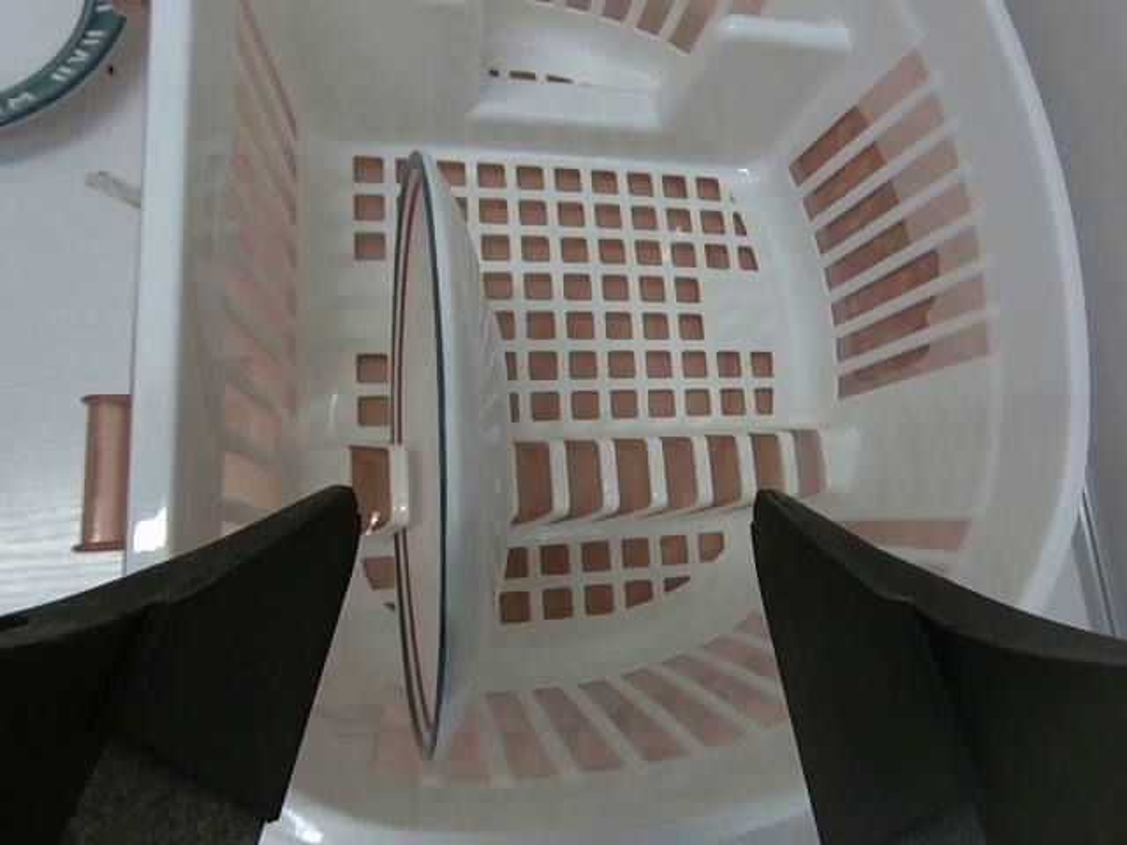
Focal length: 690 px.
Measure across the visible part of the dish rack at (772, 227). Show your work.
Actual size ≈ 31.4 cm
Opposite edges: (127, 420), (1085, 420)
Size in pixels = 1085 − 127 = 958 px
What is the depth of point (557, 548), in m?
0.35
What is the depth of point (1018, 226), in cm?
28.3
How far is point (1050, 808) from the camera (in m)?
0.06
